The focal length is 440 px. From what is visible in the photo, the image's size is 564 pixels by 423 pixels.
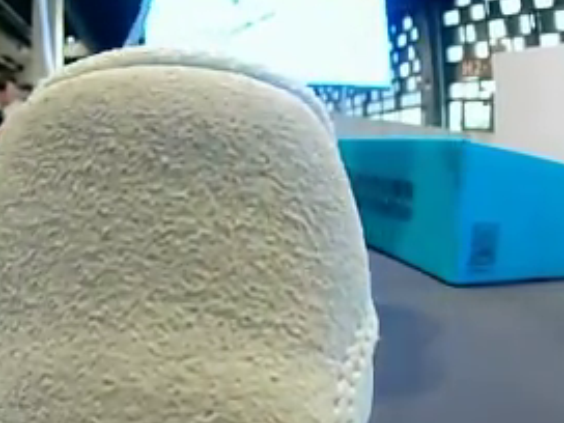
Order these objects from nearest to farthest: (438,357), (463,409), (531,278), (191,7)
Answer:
(463,409)
(438,357)
(531,278)
(191,7)

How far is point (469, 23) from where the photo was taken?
5227 mm

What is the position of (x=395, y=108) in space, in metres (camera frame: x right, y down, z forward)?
(1.591, -1.461, 5.855)

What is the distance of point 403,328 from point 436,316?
0.146ft

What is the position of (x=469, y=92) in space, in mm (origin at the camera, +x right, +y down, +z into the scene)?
(2526, -1679, 5332)

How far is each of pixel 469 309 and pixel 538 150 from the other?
5214 millimetres

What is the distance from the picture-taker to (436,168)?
0.433m

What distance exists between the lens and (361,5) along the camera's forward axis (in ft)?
5.319

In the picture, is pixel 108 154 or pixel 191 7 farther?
pixel 191 7

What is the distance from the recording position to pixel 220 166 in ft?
0.175

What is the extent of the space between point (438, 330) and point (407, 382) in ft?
0.290

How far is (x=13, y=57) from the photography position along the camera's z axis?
4.845 m

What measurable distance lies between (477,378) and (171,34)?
186.4 centimetres

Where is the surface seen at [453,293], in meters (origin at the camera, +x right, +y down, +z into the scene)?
(0.162, 0.067, 0.383)

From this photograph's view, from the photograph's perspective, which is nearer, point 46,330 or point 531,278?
point 46,330

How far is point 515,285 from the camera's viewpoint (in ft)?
1.391

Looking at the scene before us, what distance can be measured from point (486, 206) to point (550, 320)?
128 mm

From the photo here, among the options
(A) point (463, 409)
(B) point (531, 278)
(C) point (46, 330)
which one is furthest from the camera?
(B) point (531, 278)

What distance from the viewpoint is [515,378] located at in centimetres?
22.5

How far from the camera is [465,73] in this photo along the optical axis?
5.360 metres

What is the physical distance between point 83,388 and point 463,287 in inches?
16.43

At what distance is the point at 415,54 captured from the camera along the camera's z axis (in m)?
5.662
